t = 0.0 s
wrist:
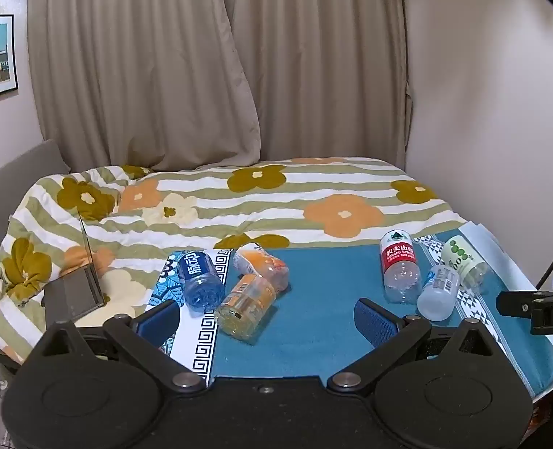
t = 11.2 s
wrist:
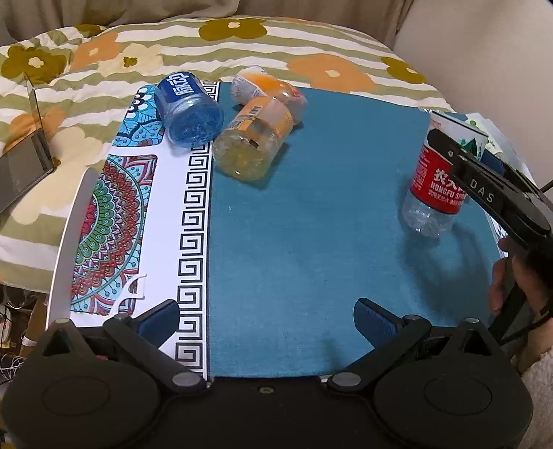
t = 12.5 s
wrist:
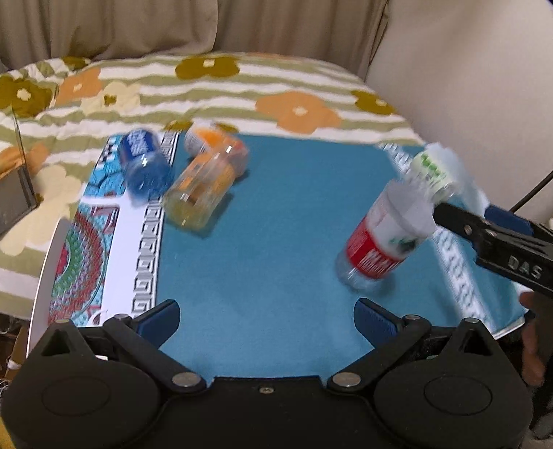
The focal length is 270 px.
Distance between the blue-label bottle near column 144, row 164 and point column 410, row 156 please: 507 mm
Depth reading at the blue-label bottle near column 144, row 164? 295 mm
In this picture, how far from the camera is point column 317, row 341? 266 mm
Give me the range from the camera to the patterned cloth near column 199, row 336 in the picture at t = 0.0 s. 361 mm
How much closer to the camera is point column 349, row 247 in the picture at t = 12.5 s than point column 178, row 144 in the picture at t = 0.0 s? 1153 mm
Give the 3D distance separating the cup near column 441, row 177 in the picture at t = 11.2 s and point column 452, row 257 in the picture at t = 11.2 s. 121 mm
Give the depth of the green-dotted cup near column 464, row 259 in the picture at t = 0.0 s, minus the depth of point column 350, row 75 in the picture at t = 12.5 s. -851 mm
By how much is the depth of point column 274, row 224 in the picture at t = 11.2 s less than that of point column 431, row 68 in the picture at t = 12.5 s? 660 mm
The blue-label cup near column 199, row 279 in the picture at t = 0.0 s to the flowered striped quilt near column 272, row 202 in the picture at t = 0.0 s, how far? 700 mm
